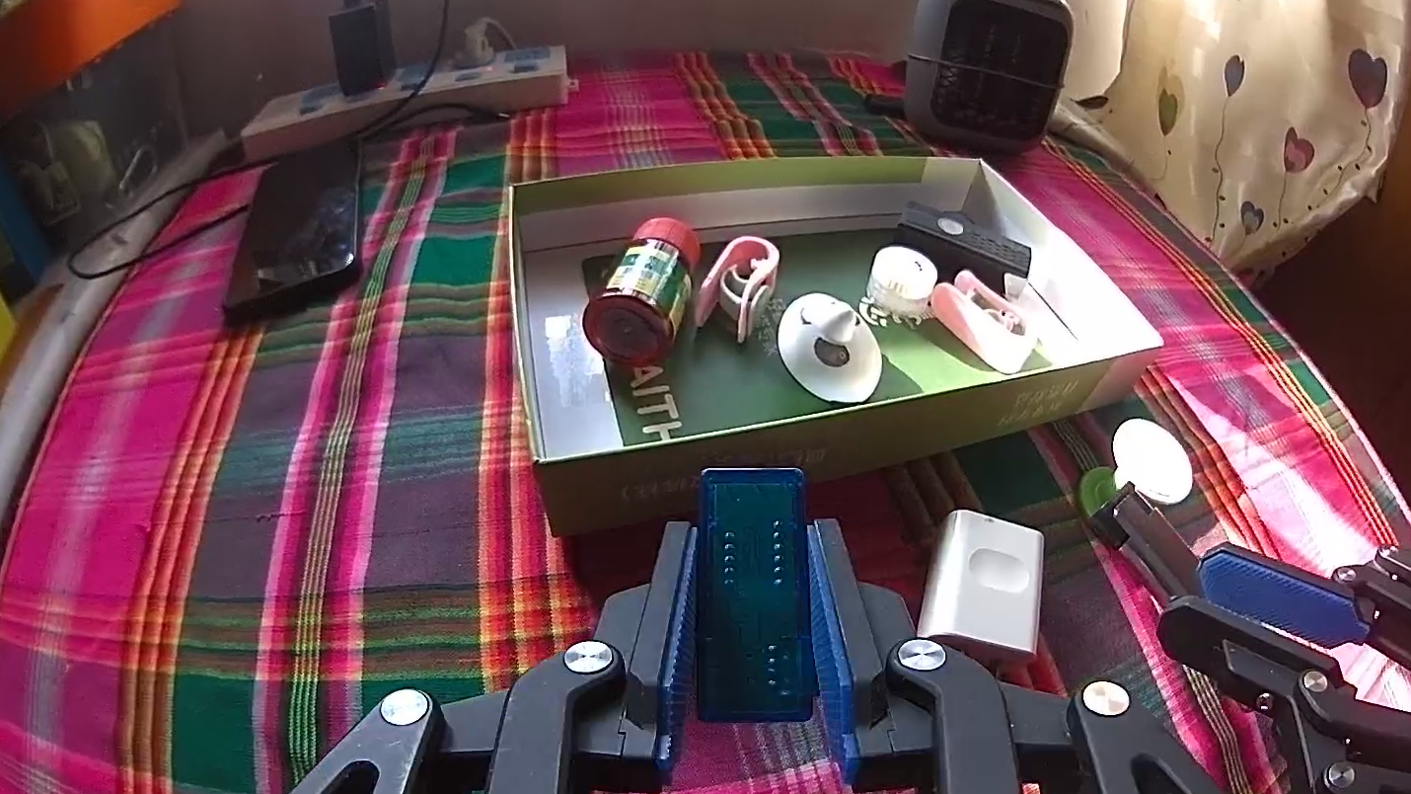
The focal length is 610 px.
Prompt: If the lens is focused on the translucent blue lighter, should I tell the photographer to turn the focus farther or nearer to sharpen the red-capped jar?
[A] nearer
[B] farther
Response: [B]

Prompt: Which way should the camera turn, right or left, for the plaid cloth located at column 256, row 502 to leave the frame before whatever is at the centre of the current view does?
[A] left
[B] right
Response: [B]

